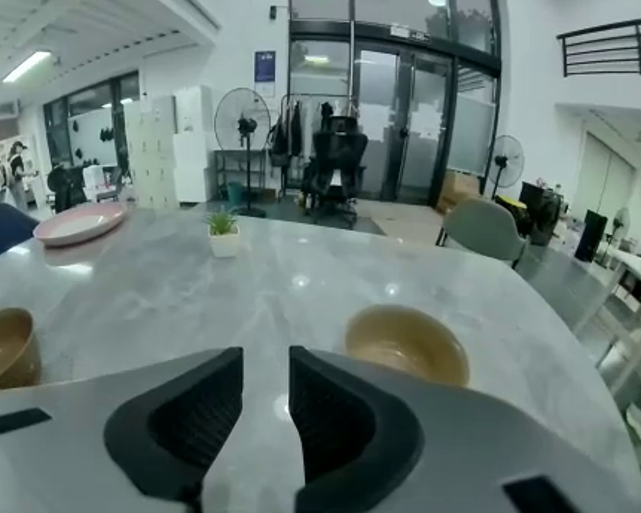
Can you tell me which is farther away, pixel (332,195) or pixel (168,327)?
pixel (332,195)
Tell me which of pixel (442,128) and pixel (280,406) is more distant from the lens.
pixel (442,128)
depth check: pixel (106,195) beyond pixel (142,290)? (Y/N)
Y
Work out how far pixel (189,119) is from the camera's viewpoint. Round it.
2.4 metres
